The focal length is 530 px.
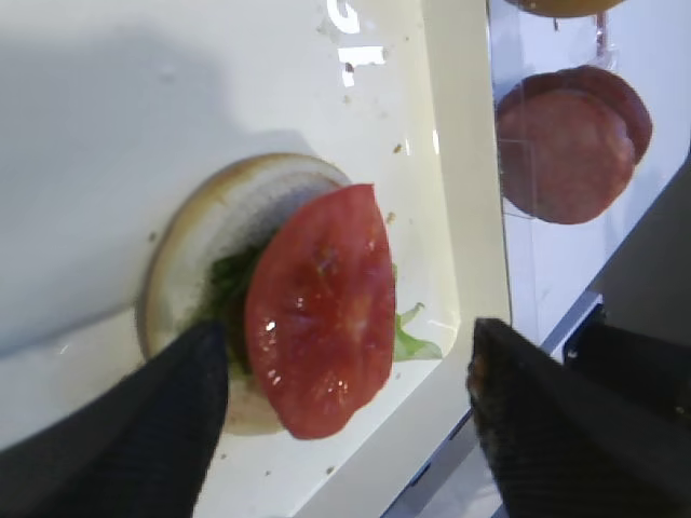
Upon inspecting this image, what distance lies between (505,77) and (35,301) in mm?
188

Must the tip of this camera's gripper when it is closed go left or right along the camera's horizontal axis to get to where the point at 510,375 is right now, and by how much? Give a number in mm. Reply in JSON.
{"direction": "right", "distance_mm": 29}

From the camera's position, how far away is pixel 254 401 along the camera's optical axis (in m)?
0.17

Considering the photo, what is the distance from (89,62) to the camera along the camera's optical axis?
4.98 inches

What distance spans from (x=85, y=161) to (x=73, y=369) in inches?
2.12

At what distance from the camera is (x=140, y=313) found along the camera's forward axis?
14.7 cm

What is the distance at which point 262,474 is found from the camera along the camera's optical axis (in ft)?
0.64

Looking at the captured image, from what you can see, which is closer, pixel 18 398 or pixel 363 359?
pixel 18 398

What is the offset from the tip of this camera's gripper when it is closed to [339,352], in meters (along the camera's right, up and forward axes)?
(-0.003, -0.008, 0.038)

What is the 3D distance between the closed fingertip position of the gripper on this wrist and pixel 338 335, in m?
0.04

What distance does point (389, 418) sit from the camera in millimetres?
247

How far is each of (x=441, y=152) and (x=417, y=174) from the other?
0.02m

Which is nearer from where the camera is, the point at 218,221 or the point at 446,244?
the point at 218,221

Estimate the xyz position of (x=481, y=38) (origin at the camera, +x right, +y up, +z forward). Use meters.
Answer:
(0.052, 0.077, 0.208)

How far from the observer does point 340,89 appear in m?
0.19

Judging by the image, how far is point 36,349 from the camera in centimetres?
13.0

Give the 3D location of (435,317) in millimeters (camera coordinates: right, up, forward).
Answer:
(44, -42, 263)

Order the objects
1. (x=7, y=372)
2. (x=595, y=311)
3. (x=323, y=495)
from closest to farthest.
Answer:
(x=7, y=372) → (x=323, y=495) → (x=595, y=311)

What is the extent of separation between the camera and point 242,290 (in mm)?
145

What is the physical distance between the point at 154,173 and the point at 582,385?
114mm

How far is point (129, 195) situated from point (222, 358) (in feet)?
0.17

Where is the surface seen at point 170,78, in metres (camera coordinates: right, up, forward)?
(-0.047, 0.041, 0.141)

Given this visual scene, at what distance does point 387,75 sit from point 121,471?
0.554 ft

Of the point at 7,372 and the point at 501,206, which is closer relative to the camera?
the point at 7,372

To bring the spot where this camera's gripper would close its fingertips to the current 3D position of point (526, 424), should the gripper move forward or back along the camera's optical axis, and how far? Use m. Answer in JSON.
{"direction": "back", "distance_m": 0.031}

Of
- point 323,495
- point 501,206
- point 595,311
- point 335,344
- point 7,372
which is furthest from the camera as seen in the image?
point 595,311

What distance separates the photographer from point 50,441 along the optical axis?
0.232 ft
